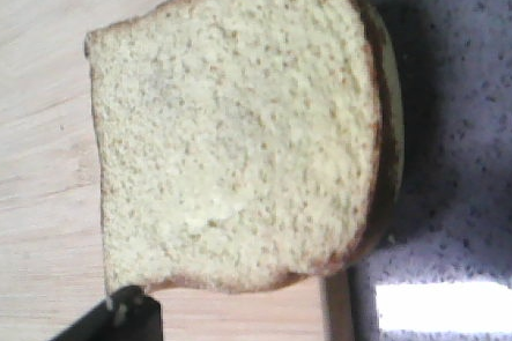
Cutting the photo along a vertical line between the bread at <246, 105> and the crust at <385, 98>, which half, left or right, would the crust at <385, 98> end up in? right
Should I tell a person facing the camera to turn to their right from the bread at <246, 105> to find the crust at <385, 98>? no
